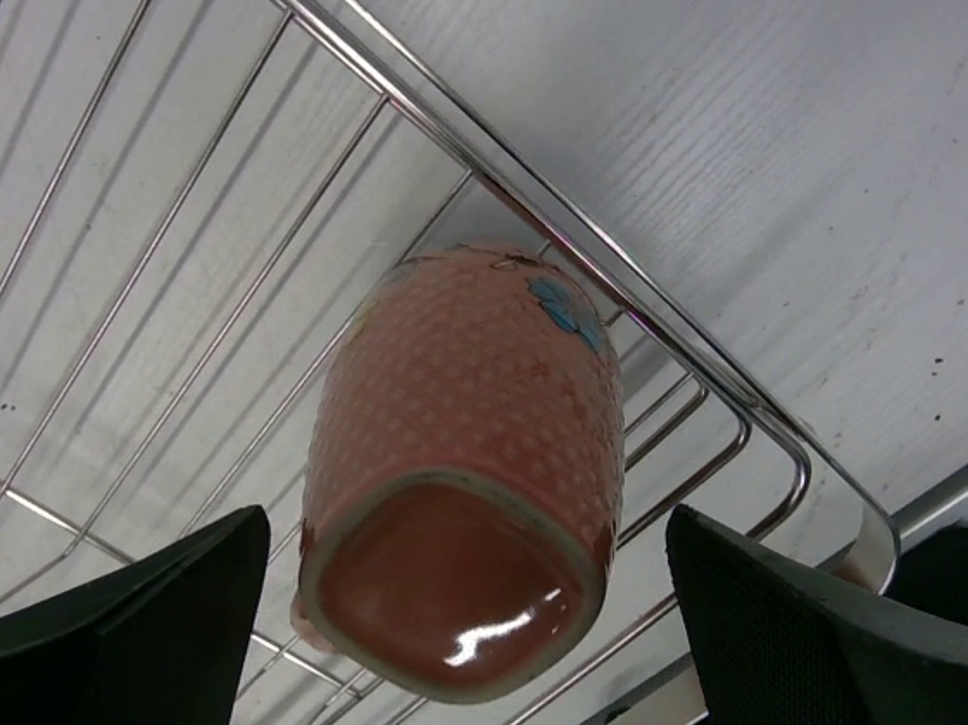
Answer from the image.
Of the salmon-pink cup at (461, 504) and the dish rack at (157, 423), the lower depth value goes to the salmon-pink cup.
Side to side, the width of the salmon-pink cup at (461, 504) is about 6.1 centimeters.
